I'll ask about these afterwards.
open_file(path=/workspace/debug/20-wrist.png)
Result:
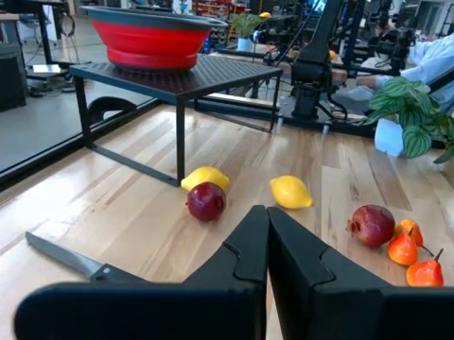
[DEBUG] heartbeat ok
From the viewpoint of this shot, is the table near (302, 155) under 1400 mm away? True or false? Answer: true
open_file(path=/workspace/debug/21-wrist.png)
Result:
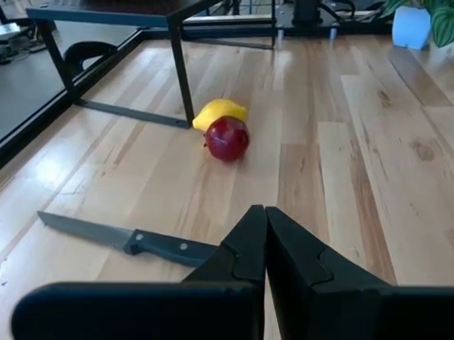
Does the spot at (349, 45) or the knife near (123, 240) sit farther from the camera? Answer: the spot at (349, 45)
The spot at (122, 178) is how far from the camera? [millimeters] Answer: 332 mm
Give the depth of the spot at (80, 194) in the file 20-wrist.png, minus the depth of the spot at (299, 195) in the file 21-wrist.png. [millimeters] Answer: 129 mm
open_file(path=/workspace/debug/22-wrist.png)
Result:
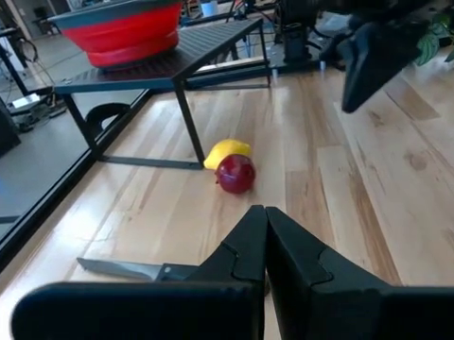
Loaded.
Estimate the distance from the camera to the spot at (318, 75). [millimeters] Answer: 676 mm
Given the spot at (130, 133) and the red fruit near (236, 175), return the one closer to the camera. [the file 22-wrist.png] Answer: the red fruit near (236, 175)
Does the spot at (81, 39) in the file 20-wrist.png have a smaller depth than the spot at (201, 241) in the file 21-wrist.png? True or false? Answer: false
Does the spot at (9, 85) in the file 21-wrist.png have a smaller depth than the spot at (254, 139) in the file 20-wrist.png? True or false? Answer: false
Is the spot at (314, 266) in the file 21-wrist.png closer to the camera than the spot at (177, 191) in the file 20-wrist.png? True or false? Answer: true
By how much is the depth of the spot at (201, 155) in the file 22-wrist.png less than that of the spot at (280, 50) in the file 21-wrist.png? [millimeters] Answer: 173 mm
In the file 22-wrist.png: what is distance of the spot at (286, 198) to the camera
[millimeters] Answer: 349 mm
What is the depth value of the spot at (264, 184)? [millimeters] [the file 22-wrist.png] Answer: 380 mm
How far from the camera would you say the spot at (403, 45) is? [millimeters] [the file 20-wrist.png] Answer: 1584 mm
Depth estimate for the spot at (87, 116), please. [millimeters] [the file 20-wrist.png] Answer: 526 mm
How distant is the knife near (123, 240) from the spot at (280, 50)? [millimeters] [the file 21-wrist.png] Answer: 502 mm
